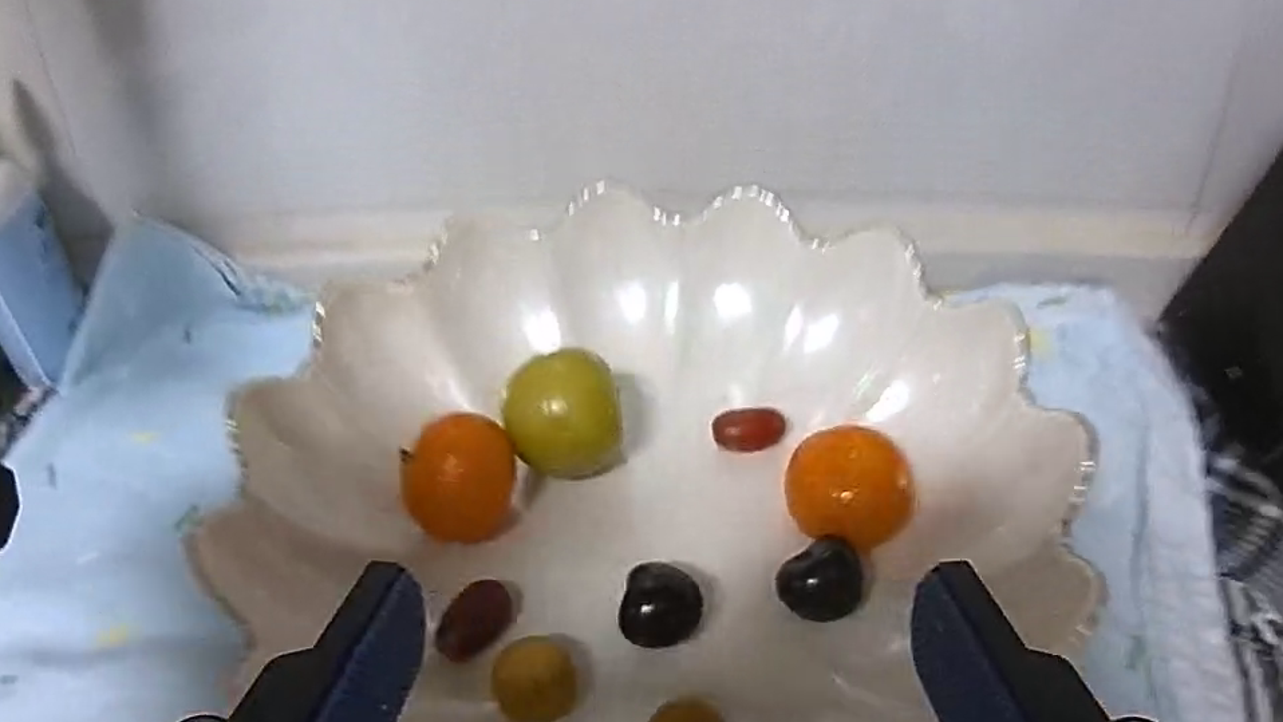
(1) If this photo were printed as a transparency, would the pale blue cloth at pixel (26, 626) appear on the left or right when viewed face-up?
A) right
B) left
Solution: B) left
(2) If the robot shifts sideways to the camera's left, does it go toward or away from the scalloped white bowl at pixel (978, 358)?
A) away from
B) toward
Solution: A) away from
